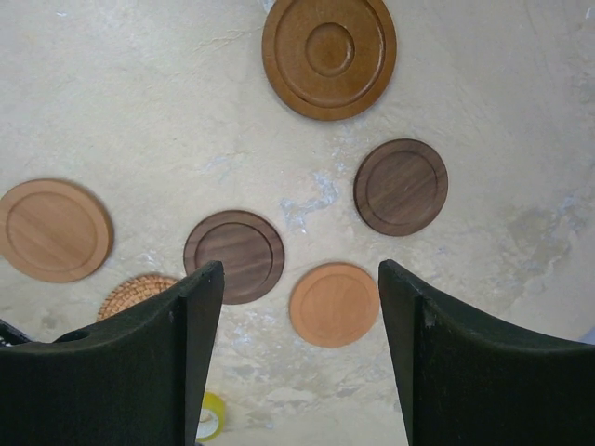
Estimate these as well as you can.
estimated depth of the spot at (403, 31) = 0.303 m.
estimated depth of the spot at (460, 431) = 0.077 m.
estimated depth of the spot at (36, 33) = 0.267 m.
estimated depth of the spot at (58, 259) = 0.308 m.
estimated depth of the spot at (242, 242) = 0.327 m.
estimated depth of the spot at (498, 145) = 0.343 m.
